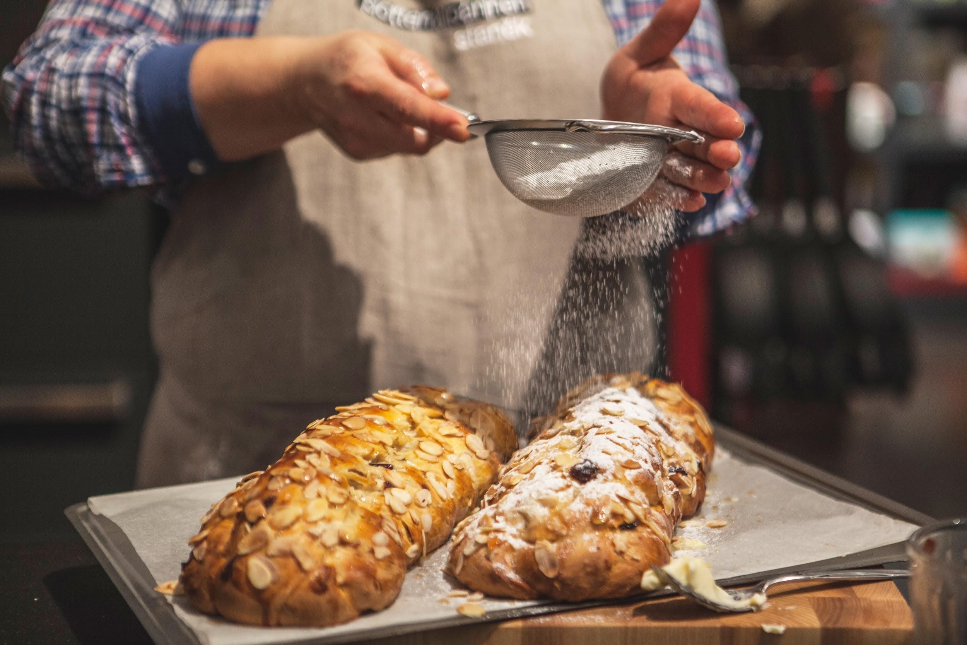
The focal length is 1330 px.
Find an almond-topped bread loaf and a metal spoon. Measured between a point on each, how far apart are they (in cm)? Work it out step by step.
Almond-topped bread loaf: at (345, 508), depth ≈ 77.9 cm
Metal spoon: at (776, 580), depth ≈ 76.9 cm
Gap in the image plane ≈ 25.3 cm
Depth gap = 77.9 - 76.9 = 1.0 cm
Straight-line distance = sqrt(gap in the image plane^2 + depth gap^2) = sqrt(25.3^2 + 1.0^2) = 25.3 cm
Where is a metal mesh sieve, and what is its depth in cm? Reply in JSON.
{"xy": [577, 161], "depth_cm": 87.2}
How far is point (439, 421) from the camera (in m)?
0.914
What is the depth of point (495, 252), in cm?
113.2
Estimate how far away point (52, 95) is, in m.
1.043
